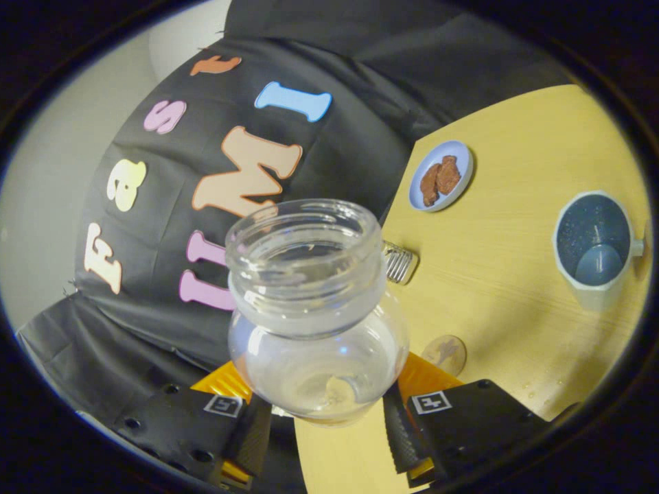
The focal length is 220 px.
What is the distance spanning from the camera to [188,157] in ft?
2.114

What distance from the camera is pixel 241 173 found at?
2.226 ft

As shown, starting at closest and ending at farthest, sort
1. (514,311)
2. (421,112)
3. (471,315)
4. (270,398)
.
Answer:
(270,398) < (514,311) < (471,315) < (421,112)

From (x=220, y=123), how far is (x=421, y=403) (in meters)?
0.955

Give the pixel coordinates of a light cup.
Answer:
[596,250]

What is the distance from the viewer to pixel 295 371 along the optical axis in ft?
0.240

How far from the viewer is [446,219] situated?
0.382 m

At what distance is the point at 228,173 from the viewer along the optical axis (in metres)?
0.672

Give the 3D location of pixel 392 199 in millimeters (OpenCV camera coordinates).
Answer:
(223, -195, 758)

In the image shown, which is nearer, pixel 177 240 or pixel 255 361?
pixel 255 361

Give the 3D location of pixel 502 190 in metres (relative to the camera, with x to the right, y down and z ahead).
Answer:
(0.281, -0.110, 0.277)

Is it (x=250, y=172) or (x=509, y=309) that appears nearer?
(x=509, y=309)

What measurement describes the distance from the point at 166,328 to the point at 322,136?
1035 mm

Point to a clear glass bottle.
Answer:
[314, 322]

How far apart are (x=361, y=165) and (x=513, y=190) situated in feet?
1.842

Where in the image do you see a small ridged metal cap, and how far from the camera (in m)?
(400, 264), 0.399 m

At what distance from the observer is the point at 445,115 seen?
736 mm

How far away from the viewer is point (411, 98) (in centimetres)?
71.4

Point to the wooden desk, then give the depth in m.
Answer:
[503, 274], 0.224 m

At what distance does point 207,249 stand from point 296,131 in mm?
561

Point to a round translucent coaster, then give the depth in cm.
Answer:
(444,354), 23.9 cm

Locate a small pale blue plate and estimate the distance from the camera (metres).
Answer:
(458,154), 0.405 metres

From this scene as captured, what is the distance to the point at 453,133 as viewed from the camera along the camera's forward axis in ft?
1.566
